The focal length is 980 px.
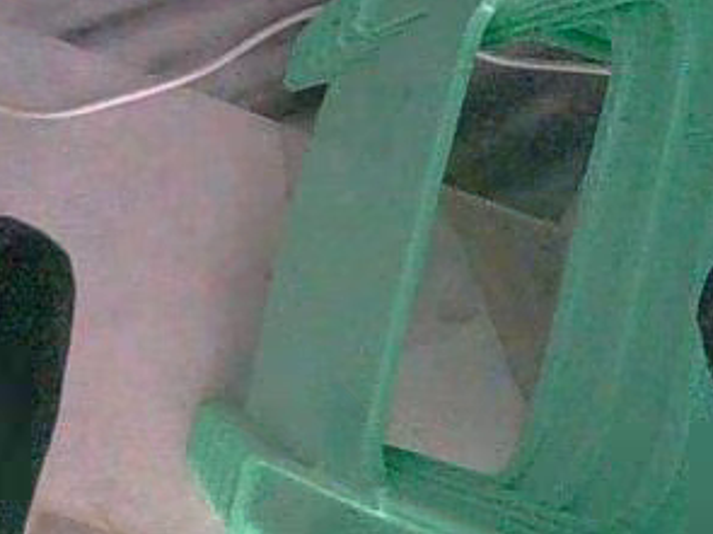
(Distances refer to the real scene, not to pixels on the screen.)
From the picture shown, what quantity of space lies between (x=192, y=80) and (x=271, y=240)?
0.412ft

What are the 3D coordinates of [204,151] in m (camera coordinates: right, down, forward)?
(-0.107, -0.081, 0.680)

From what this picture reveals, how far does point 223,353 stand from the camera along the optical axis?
683 millimetres

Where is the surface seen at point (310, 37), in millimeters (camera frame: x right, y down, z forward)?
(-30, -151, 637)

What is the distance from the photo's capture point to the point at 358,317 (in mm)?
468

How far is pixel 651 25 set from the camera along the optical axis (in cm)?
39.6

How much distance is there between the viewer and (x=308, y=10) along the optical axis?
70.0cm

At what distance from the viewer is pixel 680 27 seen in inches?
14.19

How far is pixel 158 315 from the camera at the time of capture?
26.34 inches

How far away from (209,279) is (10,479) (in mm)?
601

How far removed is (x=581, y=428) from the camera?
1.316ft

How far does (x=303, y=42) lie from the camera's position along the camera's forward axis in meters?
0.650

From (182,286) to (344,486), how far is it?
10.46 inches

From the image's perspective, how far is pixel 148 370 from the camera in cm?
66.7

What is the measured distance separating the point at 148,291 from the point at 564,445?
35.0 cm

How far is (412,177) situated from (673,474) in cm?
17.3

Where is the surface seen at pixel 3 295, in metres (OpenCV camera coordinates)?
(-0.031, 0.003, 0.083)

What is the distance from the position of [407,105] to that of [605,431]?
0.177m
